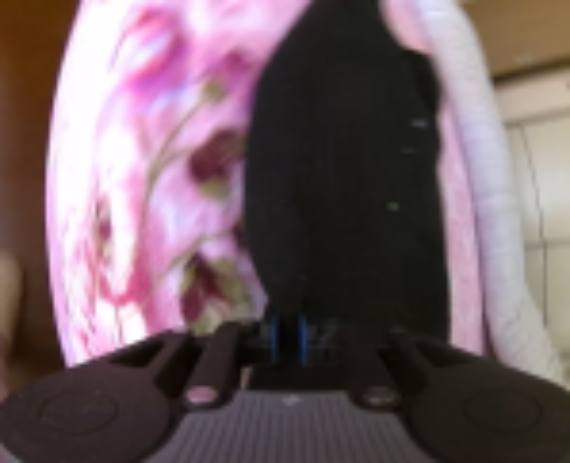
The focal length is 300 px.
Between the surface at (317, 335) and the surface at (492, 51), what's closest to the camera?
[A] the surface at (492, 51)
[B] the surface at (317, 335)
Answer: B
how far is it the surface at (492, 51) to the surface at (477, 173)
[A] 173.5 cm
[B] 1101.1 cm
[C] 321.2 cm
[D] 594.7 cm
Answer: A
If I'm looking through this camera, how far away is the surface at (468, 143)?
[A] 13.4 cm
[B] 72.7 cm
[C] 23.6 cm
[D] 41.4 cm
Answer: B
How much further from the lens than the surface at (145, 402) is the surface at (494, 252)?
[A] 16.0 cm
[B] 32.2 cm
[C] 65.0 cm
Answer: C
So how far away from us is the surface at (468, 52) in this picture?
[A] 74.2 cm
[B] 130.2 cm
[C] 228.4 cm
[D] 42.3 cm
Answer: A
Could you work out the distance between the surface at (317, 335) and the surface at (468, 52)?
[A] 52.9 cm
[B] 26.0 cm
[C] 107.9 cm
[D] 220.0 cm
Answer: C
